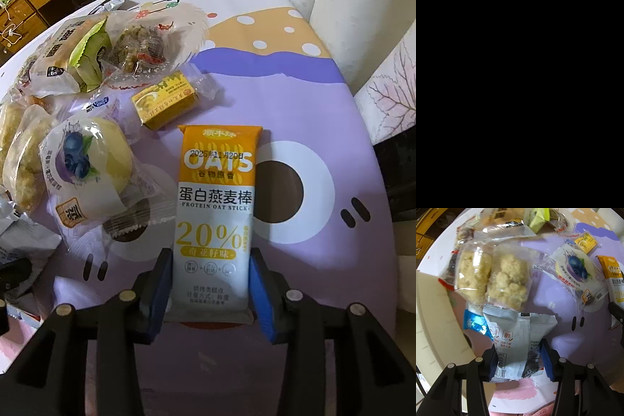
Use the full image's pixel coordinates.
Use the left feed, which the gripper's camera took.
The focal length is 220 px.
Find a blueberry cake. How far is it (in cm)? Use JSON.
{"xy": [90, 172], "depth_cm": 11.5}
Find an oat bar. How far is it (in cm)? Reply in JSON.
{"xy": [216, 208], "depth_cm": 11.3}
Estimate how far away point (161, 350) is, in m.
0.125
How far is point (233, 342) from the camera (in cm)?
12.1
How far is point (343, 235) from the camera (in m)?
0.125
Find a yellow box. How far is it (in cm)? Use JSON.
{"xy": [166, 102], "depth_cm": 13.4}
